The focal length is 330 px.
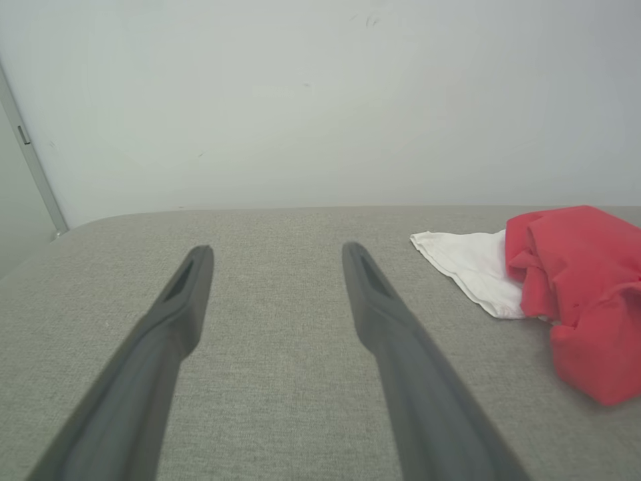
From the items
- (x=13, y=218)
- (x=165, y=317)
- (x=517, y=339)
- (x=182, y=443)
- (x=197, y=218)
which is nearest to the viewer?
(x=165, y=317)

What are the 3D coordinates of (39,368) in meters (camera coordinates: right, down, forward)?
(-0.219, 0.101, 0.231)

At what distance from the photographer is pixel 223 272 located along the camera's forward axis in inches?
13.00

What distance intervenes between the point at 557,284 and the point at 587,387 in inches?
2.62

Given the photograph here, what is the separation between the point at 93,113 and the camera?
568mm

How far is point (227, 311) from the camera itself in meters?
0.281

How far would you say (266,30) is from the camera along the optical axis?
518 mm

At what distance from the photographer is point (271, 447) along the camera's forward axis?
0.192 m

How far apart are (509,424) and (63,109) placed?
79.0 cm

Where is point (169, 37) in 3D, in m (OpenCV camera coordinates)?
(-0.255, -0.345, 0.514)

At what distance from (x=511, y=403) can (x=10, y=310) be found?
44.0 centimetres

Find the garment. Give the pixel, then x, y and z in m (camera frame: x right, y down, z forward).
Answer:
(595, 301), at (0.176, 0.039, 0.218)

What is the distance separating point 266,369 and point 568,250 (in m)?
0.240

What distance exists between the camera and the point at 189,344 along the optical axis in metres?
0.080

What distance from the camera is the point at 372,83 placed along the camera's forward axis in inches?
22.22

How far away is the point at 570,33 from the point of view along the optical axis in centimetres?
53.7

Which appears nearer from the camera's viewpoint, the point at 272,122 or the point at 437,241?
the point at 437,241

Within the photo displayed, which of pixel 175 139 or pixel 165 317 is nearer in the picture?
pixel 165 317
